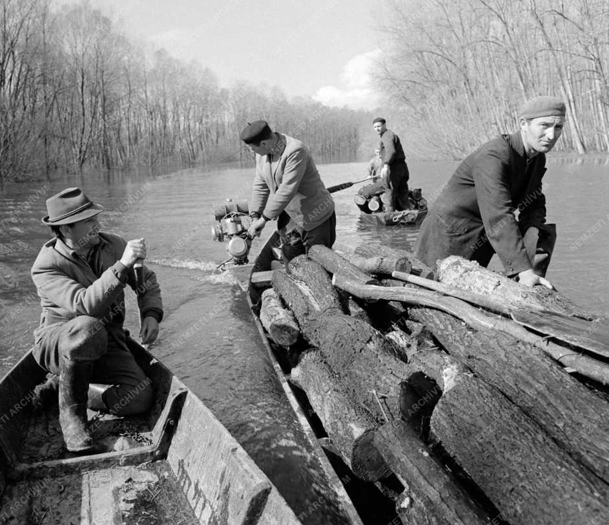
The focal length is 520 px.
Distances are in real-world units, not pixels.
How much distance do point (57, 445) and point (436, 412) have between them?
107 inches

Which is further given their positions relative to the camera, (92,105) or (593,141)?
(92,105)

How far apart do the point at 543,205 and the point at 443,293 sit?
160 cm

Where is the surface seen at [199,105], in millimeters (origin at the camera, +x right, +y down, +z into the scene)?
(-14283, -21462, 70289)

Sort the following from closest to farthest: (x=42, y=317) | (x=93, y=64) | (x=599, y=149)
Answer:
(x=42, y=317), (x=599, y=149), (x=93, y=64)

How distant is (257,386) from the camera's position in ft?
17.5

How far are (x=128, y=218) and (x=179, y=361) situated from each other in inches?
504

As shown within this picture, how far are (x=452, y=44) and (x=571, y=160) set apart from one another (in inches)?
629

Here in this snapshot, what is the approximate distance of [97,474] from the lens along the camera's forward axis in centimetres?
328

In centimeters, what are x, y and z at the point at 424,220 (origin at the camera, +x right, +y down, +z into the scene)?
(123, -43, 532)

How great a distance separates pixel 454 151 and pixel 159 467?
39334 mm

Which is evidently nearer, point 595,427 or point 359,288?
point 595,427

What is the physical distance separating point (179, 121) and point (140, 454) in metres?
68.5

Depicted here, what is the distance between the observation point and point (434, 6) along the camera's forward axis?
39.1 m

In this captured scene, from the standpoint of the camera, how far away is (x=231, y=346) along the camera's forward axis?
645 centimetres

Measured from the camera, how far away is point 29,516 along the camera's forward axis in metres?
2.94

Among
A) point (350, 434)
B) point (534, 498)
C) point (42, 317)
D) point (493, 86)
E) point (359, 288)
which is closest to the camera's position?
point (534, 498)

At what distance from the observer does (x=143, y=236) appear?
566 inches

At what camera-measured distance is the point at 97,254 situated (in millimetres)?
4165

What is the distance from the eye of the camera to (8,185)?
29159 mm

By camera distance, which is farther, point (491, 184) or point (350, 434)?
point (491, 184)

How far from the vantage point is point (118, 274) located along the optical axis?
3.72 meters

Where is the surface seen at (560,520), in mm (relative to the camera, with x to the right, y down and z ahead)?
(1027, 1031, 2113)
